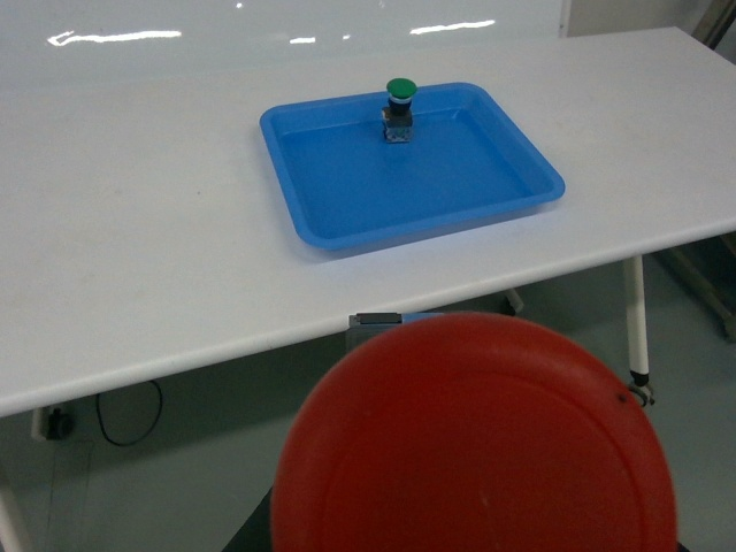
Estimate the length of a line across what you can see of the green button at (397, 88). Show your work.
Actual size ~ 3.7 cm
Edges: (386, 88), (416, 88)
Apparent size = 416 - 386 = 30 px
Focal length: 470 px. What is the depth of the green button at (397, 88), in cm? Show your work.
Depth = focal length * actual size / apparent size = 470 * 3.7 / 30 = 58.0 cm
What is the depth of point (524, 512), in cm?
6.2
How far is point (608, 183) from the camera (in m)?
0.613
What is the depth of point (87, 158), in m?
0.570
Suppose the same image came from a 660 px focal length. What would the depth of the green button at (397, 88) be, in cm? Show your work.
Depth = focal length * actual size / apparent size = 660 * 3.7 / 30 = 81.4 cm
